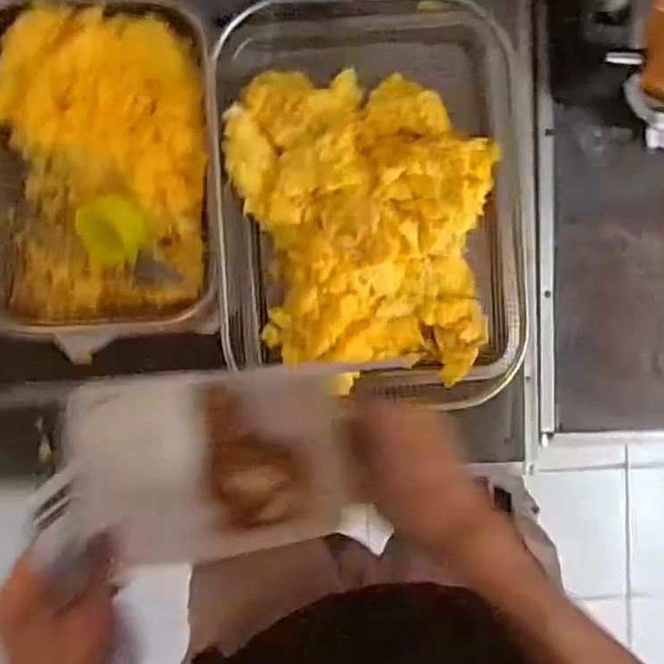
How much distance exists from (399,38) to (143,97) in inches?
9.72

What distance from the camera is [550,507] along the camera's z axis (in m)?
1.565

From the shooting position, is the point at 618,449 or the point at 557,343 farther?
the point at 618,449

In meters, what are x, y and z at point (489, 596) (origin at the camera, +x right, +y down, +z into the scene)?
(0.105, 0.172, 0.437)

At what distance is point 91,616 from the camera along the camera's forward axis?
45.7cm

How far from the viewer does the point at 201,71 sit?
0.580 m

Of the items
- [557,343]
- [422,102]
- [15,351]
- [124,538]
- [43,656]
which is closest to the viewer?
[43,656]

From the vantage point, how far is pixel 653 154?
617mm

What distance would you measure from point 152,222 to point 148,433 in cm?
20.8

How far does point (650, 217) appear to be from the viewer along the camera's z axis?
2.085 ft

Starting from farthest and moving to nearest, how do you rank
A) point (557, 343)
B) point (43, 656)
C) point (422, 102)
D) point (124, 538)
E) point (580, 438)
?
point (580, 438) → point (557, 343) → point (422, 102) → point (124, 538) → point (43, 656)

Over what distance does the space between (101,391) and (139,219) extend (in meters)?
0.188

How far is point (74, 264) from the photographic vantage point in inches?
25.08

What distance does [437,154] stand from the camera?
548 millimetres

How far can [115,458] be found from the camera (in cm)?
48.4

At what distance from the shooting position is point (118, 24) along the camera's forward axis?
0.586 meters

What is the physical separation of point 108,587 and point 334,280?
11.39 inches

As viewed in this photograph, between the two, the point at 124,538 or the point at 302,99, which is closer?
the point at 124,538

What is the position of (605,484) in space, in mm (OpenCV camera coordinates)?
(657, 358, 1544)

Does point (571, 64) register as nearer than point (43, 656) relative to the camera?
No

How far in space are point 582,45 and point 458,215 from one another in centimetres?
23.6

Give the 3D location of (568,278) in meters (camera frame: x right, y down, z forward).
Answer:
(0.243, -0.057, 0.648)

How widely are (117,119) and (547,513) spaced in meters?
1.361
